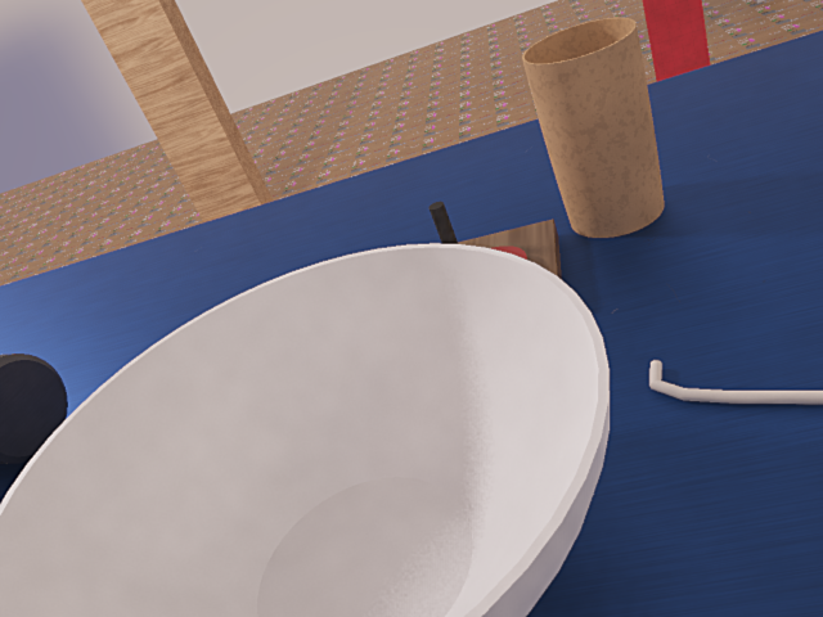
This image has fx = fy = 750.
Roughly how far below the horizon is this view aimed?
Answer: about 30 degrees
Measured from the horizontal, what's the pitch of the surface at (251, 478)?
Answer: about 40 degrees
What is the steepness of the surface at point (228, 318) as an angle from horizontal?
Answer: about 80 degrees
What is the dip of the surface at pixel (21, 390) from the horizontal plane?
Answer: about 90 degrees
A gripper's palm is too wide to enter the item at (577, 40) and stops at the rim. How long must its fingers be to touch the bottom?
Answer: about 4 inches
